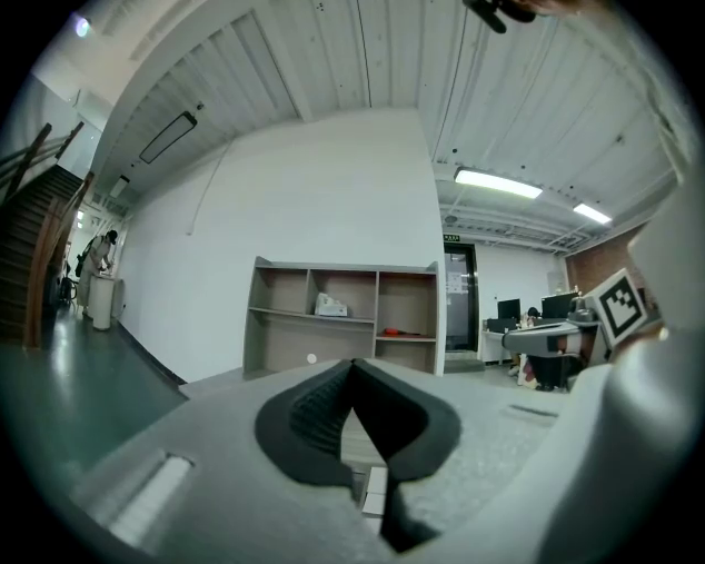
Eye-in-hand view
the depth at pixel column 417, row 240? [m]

0.839 metres

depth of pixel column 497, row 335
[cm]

247.9 centimetres

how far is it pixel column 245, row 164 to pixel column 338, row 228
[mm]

1192 millimetres

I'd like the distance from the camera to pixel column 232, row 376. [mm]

646 millimetres

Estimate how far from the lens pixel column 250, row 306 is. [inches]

30.1 inches

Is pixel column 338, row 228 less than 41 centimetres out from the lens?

no

